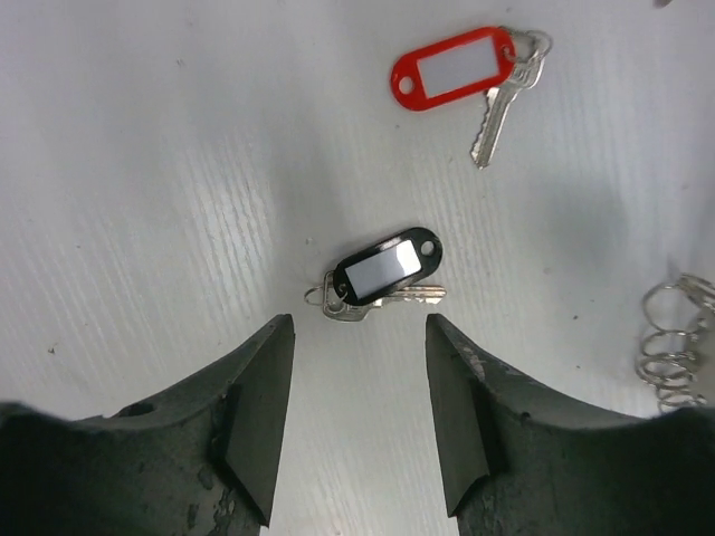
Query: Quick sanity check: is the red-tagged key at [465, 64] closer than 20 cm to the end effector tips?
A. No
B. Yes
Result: B
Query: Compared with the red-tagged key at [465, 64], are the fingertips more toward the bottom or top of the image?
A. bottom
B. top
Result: A
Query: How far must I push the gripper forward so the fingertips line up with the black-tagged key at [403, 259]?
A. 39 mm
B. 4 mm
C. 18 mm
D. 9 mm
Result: A
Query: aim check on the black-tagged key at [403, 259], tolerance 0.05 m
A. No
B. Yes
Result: B
